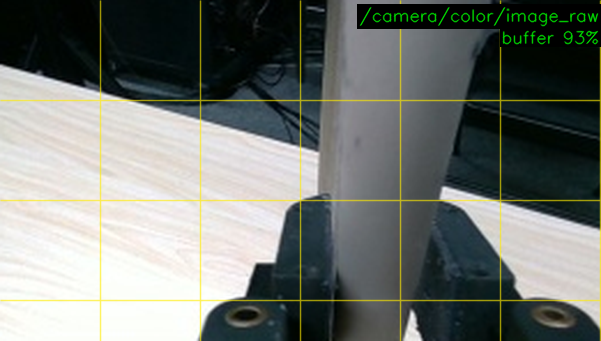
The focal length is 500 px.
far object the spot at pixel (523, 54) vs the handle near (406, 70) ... The spot at pixel (523, 54)
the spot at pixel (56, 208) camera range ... 0.428 m
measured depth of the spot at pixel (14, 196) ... 0.440 m
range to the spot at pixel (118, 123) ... 0.532 m
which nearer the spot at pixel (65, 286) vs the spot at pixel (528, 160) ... The spot at pixel (65, 286)
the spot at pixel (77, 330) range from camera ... 0.334 m
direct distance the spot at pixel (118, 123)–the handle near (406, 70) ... 0.516 m
